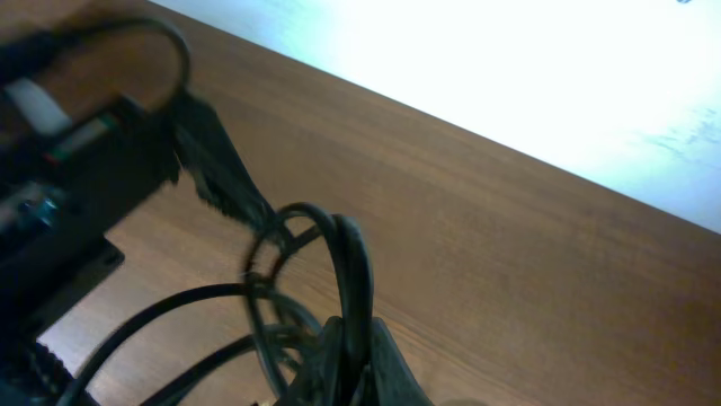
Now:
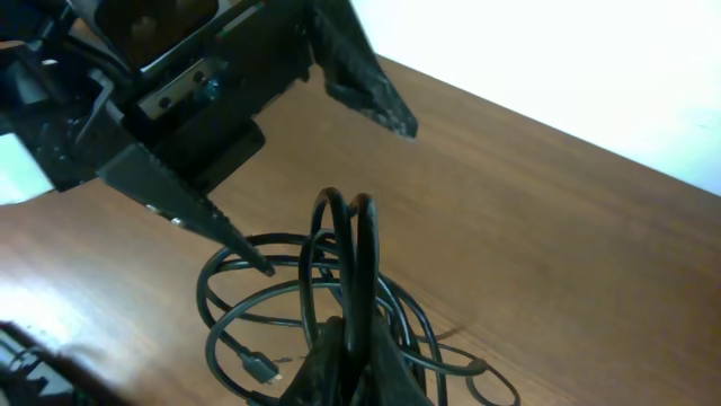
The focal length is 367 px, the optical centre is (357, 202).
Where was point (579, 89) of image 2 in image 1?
[528, 111]
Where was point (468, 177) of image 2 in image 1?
[430, 194]
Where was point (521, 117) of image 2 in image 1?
[477, 137]
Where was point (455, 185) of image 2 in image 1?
[419, 202]
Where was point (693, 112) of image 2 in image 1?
[625, 131]
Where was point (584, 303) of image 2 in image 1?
[542, 311]
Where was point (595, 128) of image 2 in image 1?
[544, 146]
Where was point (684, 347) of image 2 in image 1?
[631, 347]
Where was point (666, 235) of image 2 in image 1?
[610, 243]
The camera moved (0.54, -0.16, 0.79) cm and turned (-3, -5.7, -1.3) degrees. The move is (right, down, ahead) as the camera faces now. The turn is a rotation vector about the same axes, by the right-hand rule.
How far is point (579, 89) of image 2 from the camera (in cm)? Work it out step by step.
In image 1: (528, 111)
Lens distortion: small
With the camera's turn undone = (528, 111) rotated by (3, 5.7, 1.3) degrees = (580, 89)
Disparity in x = 580 - 579 = 1 px, too small to triangulate
Depth: about 58.0 cm
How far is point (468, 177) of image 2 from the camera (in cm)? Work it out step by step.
In image 1: (430, 194)
Lens distortion: small
With the camera's turn undone = (430, 194) rotated by (3, 5.7, 1.3) degrees = (469, 176)
Disparity in x = 469 - 468 = 1 px, too small to triangulate
Depth: about 63.2 cm
